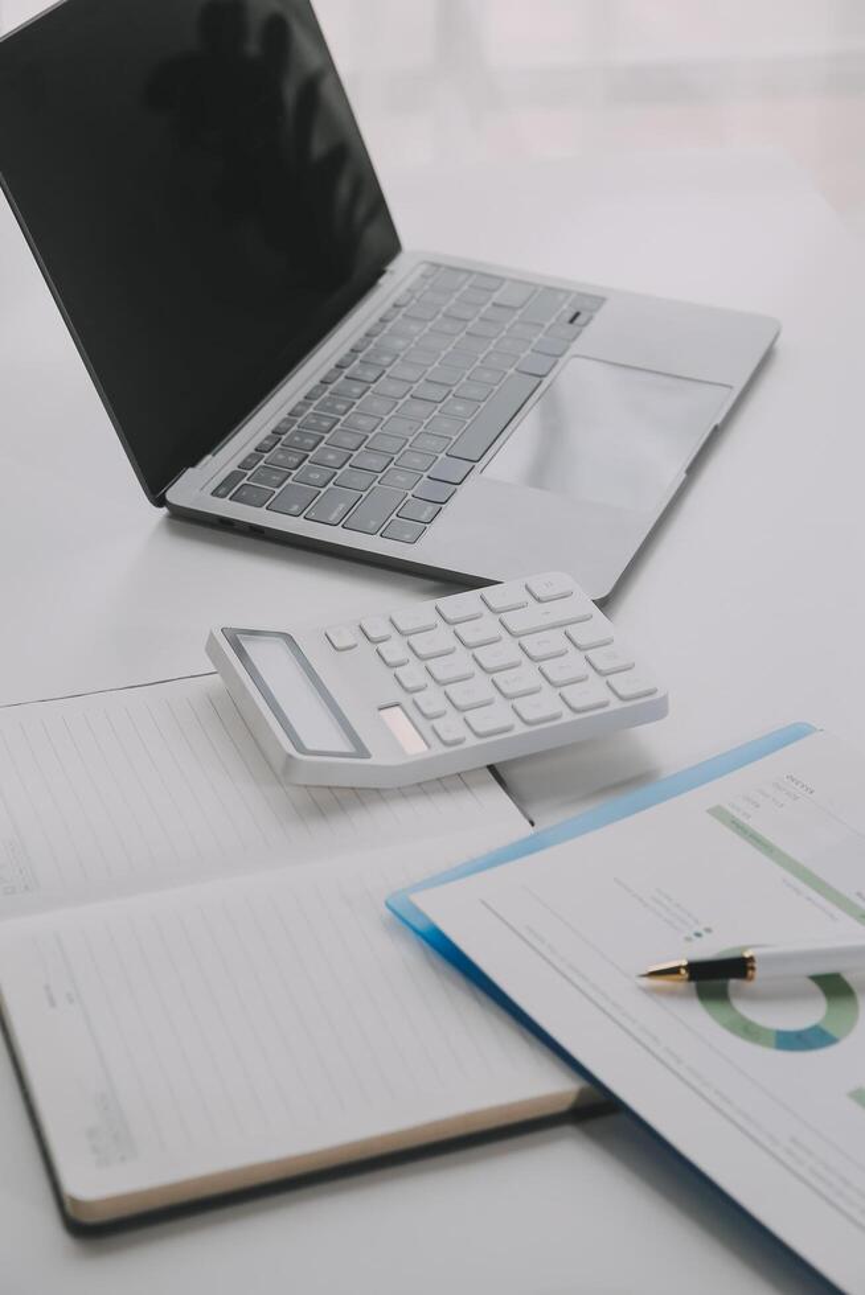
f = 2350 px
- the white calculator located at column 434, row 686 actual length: 15.6cm
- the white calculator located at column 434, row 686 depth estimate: 90.4cm
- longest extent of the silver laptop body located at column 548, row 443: 27.4cm
